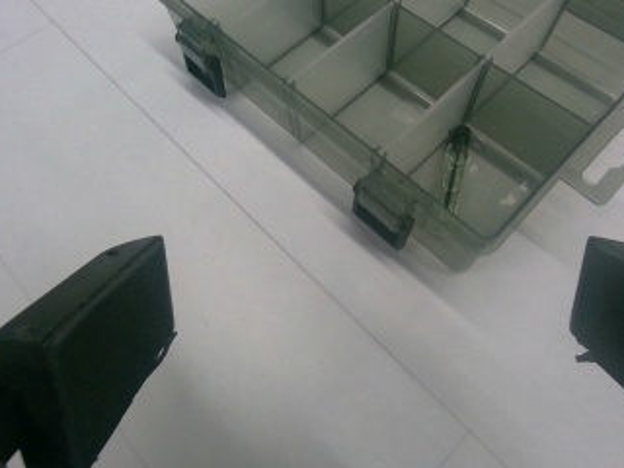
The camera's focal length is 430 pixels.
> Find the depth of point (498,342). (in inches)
Approx. 6.4 in
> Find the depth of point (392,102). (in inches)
Approx. 8.2 in
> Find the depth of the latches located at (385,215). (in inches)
Approx. 6.3 in
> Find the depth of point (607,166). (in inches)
Approx. 5.9 in
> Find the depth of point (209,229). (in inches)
Approx. 7.5 in
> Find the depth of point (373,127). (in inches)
Approx. 8.0 in
